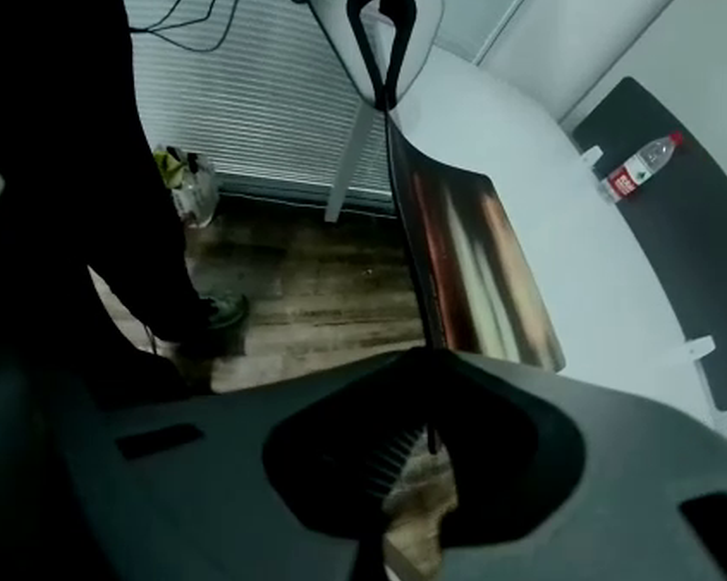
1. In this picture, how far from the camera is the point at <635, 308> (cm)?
Approximately 27.6 cm.
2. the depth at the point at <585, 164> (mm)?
Roughly 464 mm from the viewpoint.
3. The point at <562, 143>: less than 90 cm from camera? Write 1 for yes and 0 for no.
1
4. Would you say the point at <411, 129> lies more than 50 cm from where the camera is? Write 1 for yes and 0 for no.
0
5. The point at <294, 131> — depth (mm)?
783 mm from the camera.
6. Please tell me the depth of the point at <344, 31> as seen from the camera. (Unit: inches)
Around 4.9 in.
